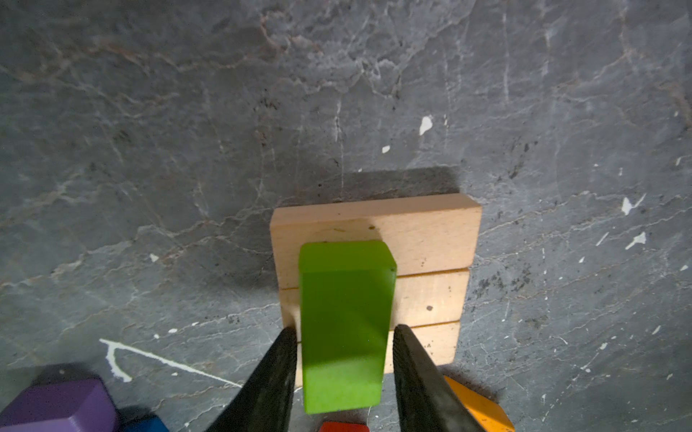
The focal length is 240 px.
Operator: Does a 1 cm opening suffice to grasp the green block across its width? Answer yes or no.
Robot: no
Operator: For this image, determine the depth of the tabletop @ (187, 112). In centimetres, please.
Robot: roughly 7.7 cm
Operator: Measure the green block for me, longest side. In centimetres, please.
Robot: roughly 6.1 cm
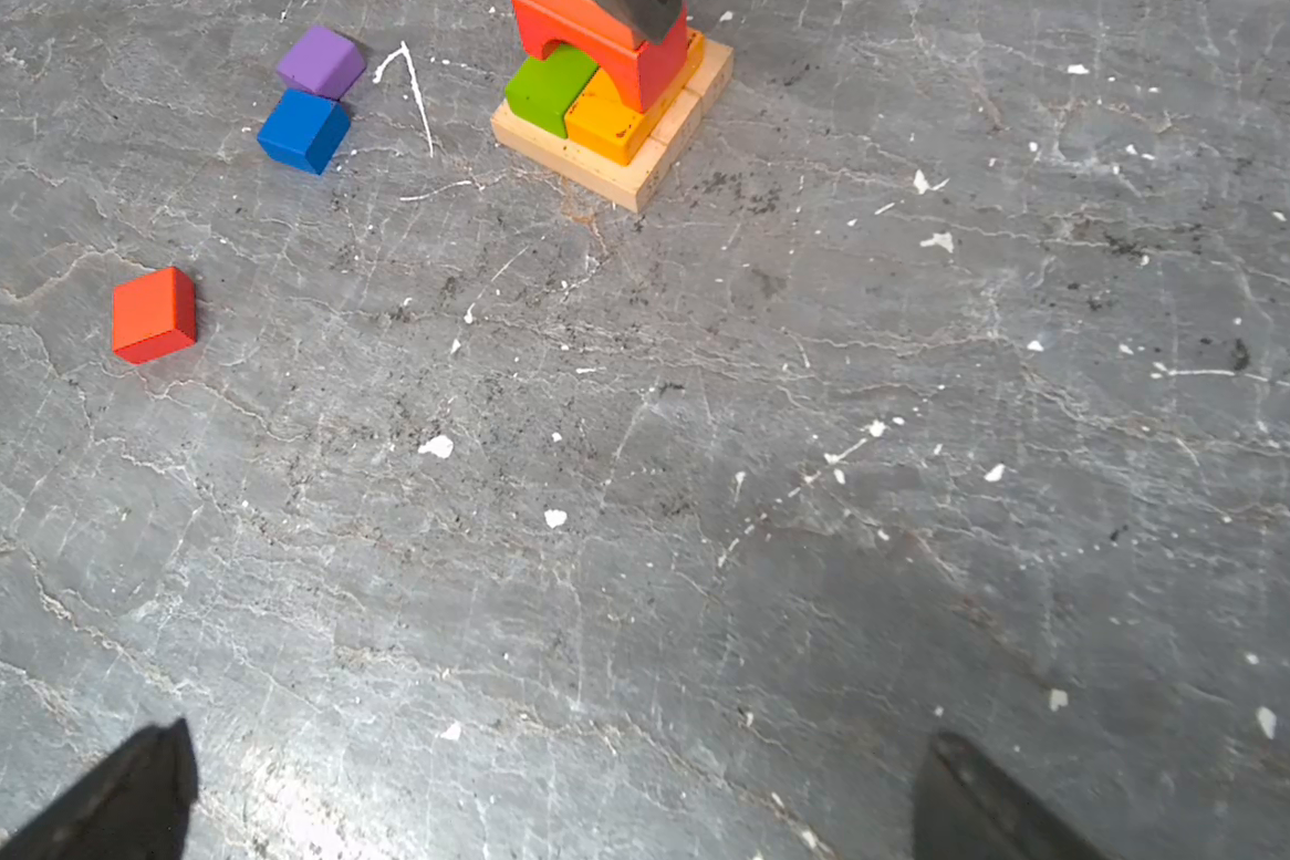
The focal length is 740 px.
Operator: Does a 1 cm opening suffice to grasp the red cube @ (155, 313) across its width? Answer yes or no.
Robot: no
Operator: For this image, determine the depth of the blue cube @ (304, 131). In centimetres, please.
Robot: roughly 33.4 cm
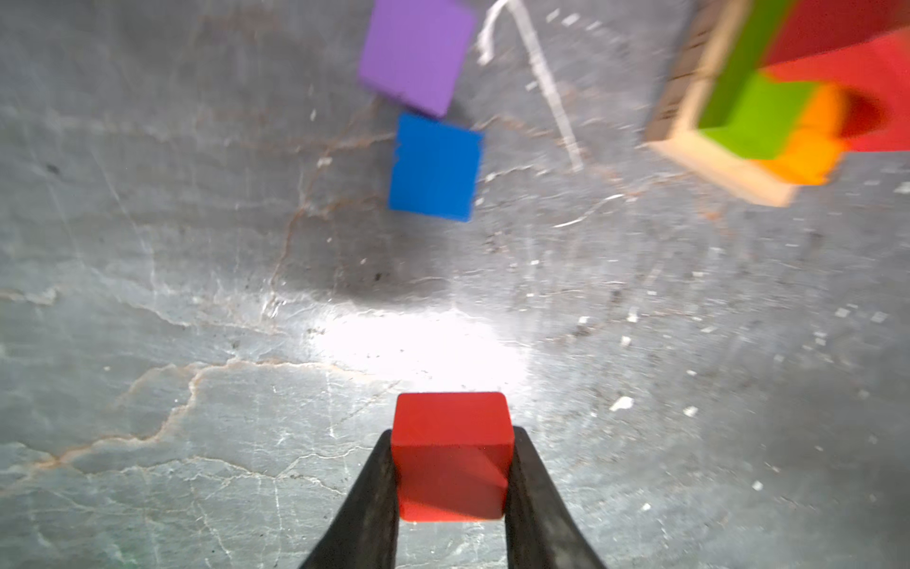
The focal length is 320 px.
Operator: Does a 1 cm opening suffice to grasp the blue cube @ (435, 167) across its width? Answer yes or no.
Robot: no
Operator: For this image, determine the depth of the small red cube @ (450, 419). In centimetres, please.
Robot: roughly 8.2 cm
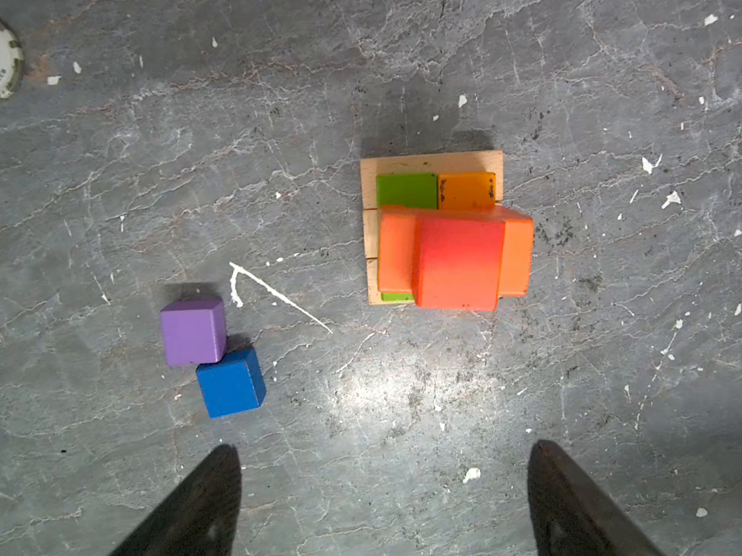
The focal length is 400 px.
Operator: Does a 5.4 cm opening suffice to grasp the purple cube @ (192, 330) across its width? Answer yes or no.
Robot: yes
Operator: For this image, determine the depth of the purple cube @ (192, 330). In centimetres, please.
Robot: roughly 21.9 cm
